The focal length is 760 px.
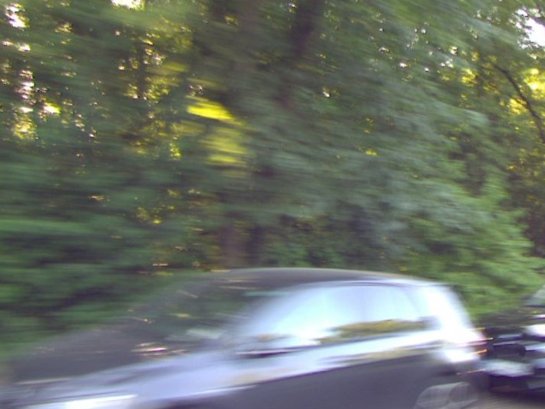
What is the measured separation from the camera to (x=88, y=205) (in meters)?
9.81

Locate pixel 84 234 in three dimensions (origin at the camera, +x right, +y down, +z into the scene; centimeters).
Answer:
(-228, 37, 927)

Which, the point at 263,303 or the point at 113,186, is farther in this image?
the point at 113,186

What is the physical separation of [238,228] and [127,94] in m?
3.79

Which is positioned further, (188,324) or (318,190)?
(318,190)

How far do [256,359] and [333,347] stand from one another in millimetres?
703

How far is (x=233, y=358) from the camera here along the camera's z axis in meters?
4.91

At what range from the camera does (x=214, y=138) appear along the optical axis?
34.8 ft

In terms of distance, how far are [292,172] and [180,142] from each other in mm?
2839

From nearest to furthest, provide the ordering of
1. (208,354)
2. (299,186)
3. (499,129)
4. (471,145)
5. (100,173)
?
(208,354) < (100,173) < (299,186) < (499,129) < (471,145)

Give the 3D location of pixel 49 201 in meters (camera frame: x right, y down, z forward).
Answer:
(-2.83, -0.03, 9.74)

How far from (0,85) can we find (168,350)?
6364mm

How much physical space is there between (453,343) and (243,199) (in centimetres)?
551

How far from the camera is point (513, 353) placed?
7878 mm

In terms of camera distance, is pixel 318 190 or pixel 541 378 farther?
pixel 318 190

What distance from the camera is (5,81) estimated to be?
10.1 metres

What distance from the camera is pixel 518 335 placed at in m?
7.79

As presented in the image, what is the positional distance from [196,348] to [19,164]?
5208mm

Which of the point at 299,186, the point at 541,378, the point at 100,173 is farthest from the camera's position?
the point at 299,186

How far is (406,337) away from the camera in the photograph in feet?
19.5

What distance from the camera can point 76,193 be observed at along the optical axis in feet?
31.3

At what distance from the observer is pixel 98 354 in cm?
486

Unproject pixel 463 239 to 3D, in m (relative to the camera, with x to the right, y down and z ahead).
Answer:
(3.68, 0.65, 14.42)
